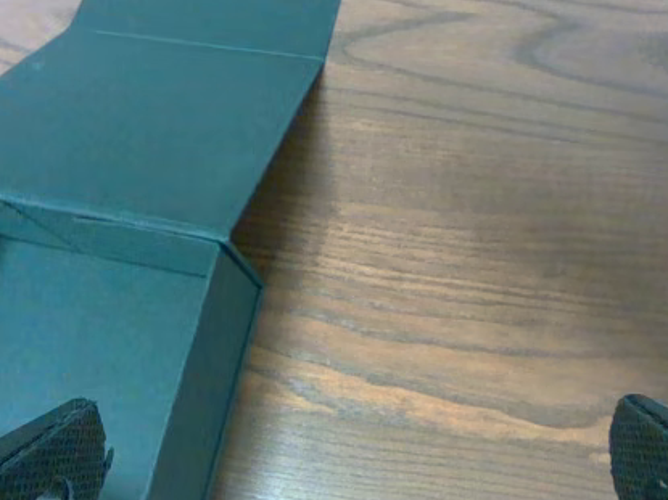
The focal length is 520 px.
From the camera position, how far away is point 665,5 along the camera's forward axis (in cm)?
36.1

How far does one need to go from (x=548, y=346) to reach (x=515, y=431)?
2.02 inches

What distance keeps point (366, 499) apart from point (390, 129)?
227mm

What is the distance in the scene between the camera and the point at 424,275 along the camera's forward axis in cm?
31.5

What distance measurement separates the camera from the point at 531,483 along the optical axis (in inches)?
10.76

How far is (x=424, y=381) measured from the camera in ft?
0.969

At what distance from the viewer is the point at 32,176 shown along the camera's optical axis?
0.279 metres

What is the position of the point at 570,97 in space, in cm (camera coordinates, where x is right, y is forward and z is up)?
(15.9, 34.5, 10.3)

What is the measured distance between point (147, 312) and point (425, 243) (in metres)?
0.177

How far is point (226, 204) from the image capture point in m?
0.262

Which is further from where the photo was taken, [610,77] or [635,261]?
[610,77]

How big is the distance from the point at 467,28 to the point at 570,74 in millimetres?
79

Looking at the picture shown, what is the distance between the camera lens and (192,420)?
247 mm

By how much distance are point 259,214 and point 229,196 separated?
0.073 m

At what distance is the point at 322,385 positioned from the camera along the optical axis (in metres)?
0.300

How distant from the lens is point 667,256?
0.304 metres

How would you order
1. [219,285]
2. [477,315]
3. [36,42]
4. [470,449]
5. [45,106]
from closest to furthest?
[219,285] < [470,449] < [477,315] < [45,106] < [36,42]

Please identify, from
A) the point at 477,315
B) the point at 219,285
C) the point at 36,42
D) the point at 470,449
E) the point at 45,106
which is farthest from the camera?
the point at 36,42

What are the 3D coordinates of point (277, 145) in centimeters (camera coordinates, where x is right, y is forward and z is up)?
(-3.2, 29.8, 5.9)

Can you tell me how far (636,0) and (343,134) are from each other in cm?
23.4

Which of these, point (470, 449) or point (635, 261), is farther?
point (635, 261)

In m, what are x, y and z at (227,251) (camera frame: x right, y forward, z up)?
(-0.052, 0.257, -0.001)
